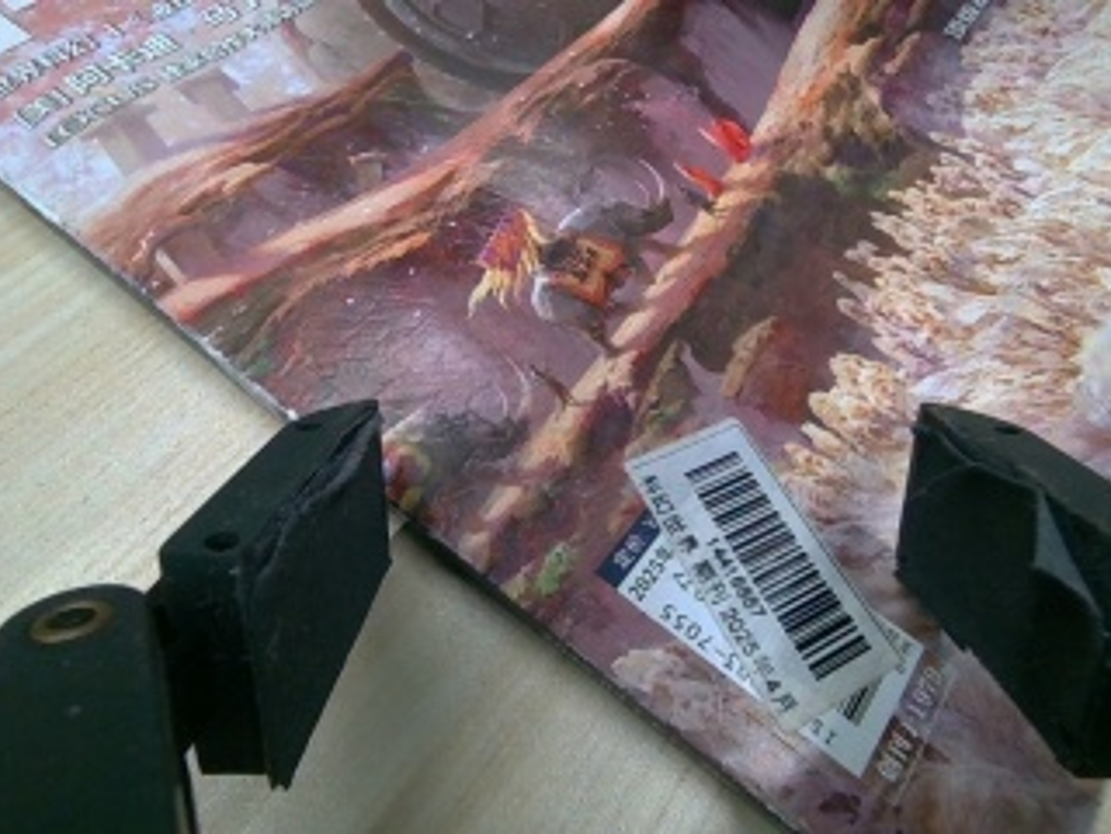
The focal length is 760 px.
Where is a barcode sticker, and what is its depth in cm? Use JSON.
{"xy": [789, 613], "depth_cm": 9.9}
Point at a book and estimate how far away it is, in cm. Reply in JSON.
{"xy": [602, 227], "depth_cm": 12.9}
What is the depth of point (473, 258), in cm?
12.3
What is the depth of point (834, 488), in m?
0.108
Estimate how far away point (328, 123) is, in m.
0.136
